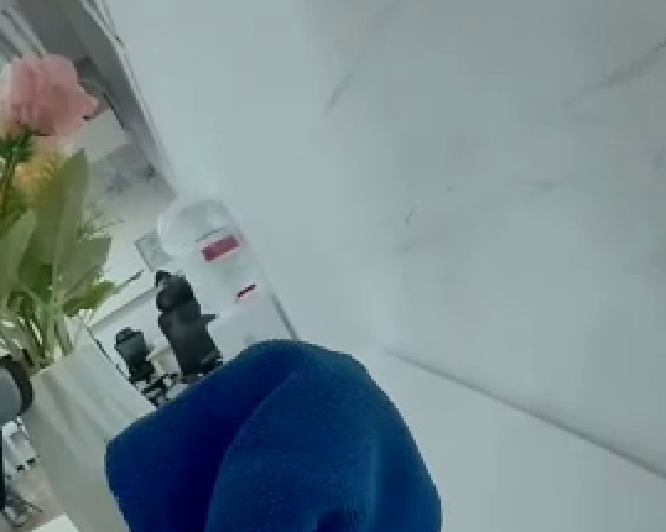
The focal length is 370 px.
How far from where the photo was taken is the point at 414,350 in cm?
48.3

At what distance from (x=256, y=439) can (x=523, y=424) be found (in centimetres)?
29.3

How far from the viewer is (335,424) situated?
8.9 cm

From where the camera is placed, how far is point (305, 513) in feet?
0.25

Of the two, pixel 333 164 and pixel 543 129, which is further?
pixel 333 164

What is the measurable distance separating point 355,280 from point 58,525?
2.212ft

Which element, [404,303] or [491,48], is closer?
[491,48]

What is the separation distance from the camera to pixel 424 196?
0.33m

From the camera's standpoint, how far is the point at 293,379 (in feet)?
0.30

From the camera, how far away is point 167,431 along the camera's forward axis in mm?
87

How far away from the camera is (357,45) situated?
301mm

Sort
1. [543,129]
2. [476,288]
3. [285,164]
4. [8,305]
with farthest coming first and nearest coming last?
[285,164] → [476,288] → [543,129] → [8,305]

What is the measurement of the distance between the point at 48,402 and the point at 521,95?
0.27 metres

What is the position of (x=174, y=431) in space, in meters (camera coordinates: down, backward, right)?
(0.043, -0.087, -0.042)

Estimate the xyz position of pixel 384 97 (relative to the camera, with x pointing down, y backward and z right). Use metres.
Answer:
(-0.135, -0.309, 0.044)

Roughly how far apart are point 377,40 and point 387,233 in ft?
0.64

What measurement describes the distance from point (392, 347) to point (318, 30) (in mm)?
409

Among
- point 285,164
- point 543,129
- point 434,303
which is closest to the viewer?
point 543,129

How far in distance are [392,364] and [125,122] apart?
131.60 inches

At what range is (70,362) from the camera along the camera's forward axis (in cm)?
12.6

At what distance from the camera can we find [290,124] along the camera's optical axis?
0.51 m

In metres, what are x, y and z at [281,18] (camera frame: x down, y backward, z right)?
(-0.256, -0.372, -0.042)
